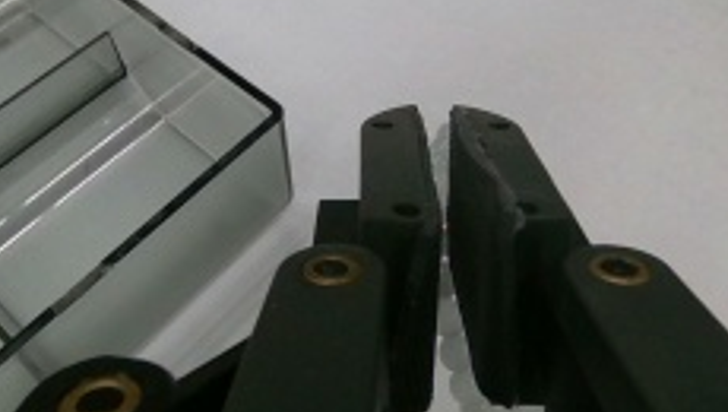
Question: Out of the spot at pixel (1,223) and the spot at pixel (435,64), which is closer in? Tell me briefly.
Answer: I'd say the spot at pixel (1,223).

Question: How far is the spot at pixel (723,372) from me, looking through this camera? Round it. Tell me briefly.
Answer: 6 cm or so.

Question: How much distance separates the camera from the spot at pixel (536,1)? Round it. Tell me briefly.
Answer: Depth: 20 cm.

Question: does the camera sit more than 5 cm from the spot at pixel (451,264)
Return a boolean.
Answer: True

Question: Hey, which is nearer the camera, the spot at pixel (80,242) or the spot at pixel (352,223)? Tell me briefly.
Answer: The closer one is the spot at pixel (352,223).

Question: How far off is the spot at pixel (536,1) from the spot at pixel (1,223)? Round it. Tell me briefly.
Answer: It's about 16 cm.

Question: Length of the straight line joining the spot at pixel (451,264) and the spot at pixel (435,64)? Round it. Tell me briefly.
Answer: Straight line: 10 cm.

